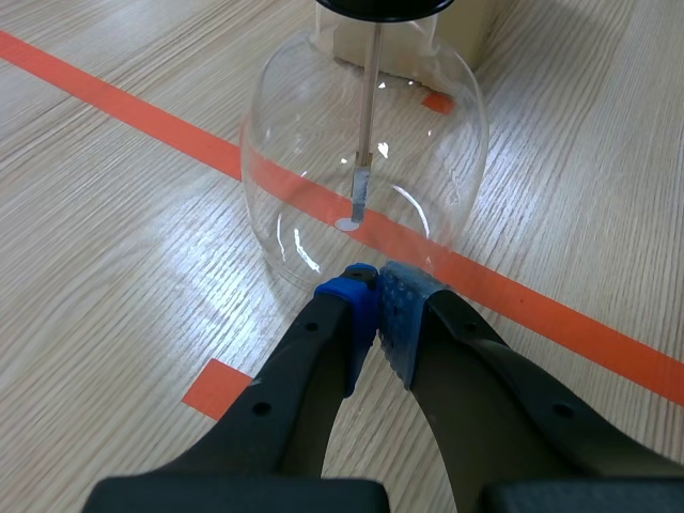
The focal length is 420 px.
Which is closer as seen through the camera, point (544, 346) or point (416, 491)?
point (416, 491)

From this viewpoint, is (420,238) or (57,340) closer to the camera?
(57,340)

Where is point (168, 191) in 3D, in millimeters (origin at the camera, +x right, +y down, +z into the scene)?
(-90, -37, 214)

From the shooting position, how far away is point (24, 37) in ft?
0.899

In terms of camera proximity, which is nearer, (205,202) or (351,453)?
(351,453)

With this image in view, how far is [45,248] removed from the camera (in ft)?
0.632

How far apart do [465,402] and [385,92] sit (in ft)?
0.752

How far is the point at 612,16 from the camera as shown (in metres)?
0.332

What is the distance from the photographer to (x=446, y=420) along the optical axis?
3.67 inches

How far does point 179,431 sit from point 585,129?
0.276 m

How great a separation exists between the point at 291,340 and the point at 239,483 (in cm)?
4.4

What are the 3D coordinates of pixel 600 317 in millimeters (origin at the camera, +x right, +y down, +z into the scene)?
(116, 24, 189)

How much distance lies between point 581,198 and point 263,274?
17.5 centimetres

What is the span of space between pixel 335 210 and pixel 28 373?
0.147 meters

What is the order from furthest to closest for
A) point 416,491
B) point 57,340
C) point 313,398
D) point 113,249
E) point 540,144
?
1. point 540,144
2. point 113,249
3. point 57,340
4. point 416,491
5. point 313,398

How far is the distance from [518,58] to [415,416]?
0.262 meters

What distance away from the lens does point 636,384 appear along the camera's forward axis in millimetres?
173

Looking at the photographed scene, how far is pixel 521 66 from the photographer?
0.289m

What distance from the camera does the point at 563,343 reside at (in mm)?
182

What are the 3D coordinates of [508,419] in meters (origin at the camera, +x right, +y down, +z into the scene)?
(0.028, 0.026, 0.071)

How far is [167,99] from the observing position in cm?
25.0

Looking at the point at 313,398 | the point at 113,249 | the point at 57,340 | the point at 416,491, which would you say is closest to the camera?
the point at 313,398

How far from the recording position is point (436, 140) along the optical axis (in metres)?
0.245
